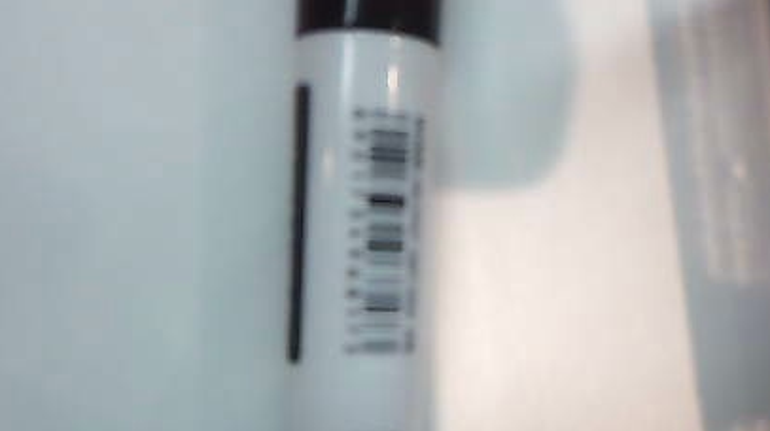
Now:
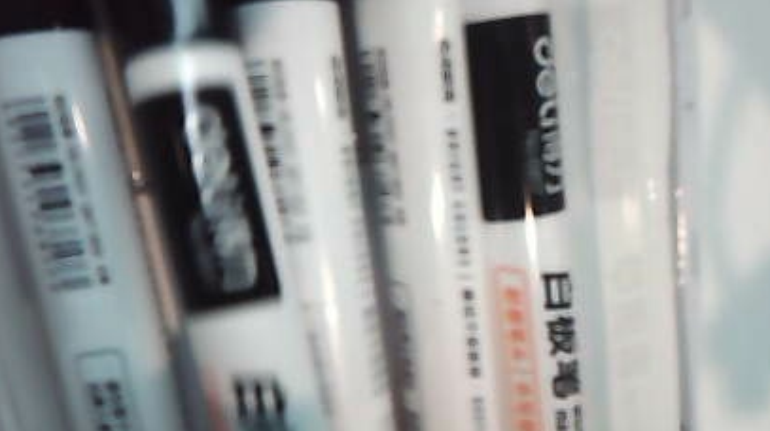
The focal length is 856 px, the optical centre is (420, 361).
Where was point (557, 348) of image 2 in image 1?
out of view
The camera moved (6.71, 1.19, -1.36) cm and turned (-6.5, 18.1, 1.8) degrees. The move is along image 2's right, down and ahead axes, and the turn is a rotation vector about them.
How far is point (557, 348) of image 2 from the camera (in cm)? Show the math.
Match in image 1: out of view, so can't triangulate
Depth ≈ 13.3 cm
